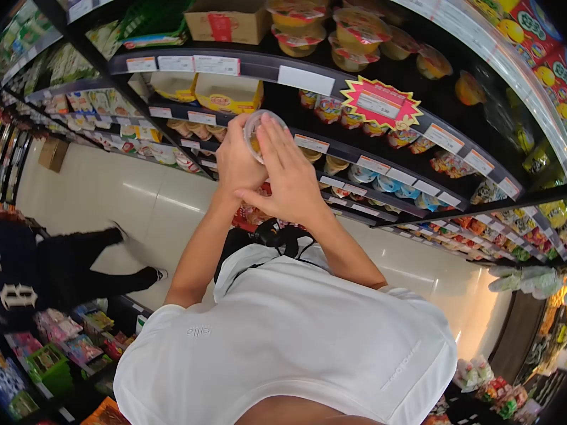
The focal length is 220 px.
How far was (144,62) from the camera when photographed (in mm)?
316

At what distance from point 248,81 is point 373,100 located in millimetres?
430

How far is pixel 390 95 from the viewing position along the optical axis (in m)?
0.30

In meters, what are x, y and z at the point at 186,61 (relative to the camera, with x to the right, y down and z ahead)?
(-0.186, -0.296, 0.319)

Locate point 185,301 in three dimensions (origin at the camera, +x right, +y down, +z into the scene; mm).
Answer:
(-169, 155, 327)

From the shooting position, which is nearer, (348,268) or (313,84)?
(313,84)

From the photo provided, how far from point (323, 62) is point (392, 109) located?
0.15m

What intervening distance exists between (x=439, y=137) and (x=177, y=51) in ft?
1.77

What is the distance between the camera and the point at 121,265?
1118mm

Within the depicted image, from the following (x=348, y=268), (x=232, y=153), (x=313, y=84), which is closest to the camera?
(x=232, y=153)

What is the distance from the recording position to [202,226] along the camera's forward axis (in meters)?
0.35

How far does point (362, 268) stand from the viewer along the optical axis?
0.38m

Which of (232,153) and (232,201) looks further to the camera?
(232,201)

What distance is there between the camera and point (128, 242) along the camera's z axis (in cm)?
124.3

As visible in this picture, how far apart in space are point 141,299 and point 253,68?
1.57 metres

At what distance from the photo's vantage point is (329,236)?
0.35 m

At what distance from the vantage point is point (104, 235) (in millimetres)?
1029

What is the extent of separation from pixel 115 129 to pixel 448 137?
57.55 inches

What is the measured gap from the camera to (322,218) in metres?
0.34

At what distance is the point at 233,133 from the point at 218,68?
0.560ft

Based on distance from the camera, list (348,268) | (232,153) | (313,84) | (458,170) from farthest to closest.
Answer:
(458,170) > (348,268) > (313,84) > (232,153)

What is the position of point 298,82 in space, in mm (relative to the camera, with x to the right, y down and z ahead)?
(28, -225, 327)

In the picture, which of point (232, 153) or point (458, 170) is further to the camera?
point (458, 170)
